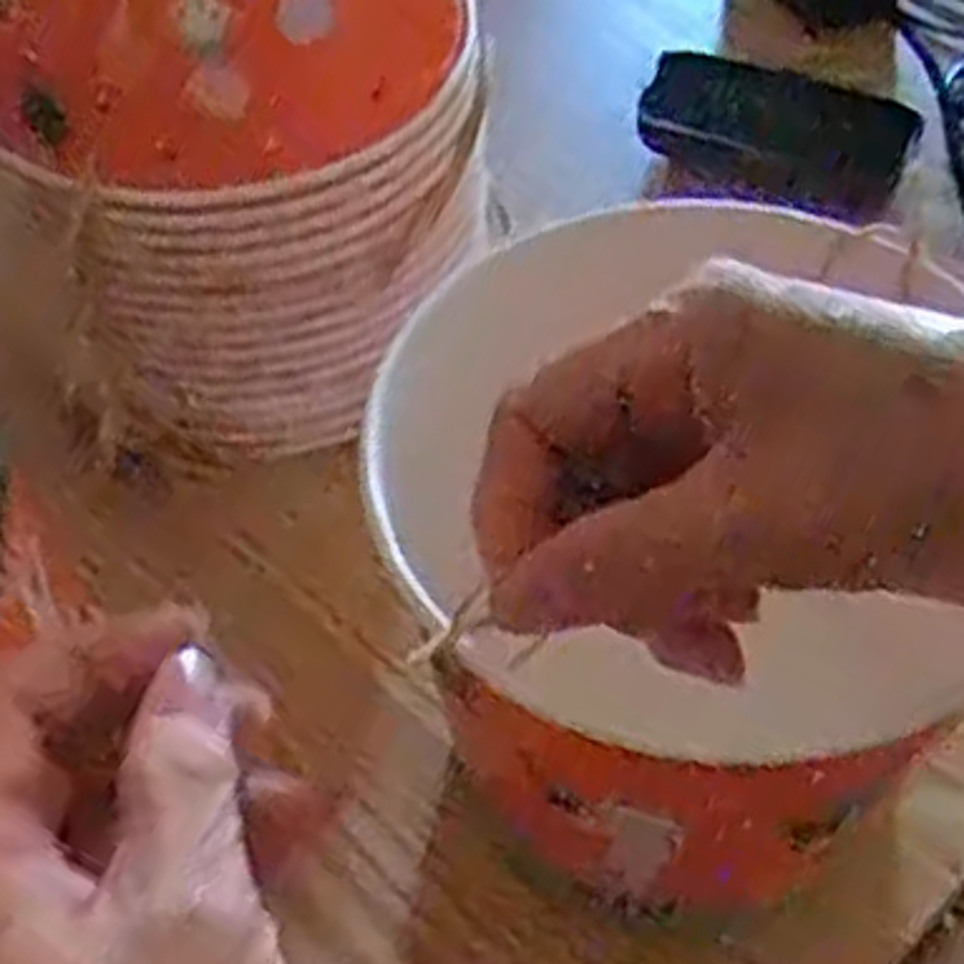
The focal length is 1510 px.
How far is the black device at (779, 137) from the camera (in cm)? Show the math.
Opposite edges: (638, 108), (906, 163)
Physical size ~ 10.5 cm
Size in pixels = sqrt((906 - 638)**2 + (163 - 108)**2) = 274 px
Depth = focal length * physical size / size in pixels = 1510 * 10.5 / 274 = 57.9 cm
